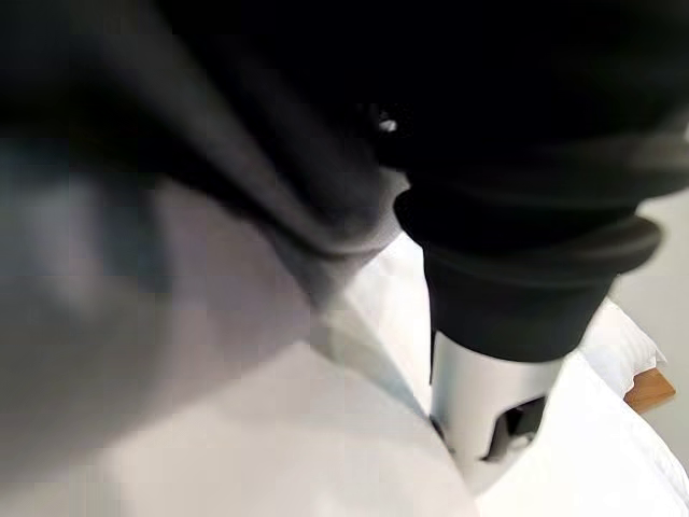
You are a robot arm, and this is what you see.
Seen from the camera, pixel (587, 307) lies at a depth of 7.2 centimetres.
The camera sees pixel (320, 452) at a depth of 9.1 centimetres.
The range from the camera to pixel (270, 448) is 8.6 centimetres.
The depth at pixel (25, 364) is 6.9 centimetres.
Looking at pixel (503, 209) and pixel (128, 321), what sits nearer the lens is pixel (503, 209).
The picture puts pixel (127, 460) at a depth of 7.0 centimetres.
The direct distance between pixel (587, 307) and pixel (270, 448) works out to 8.1 centimetres.
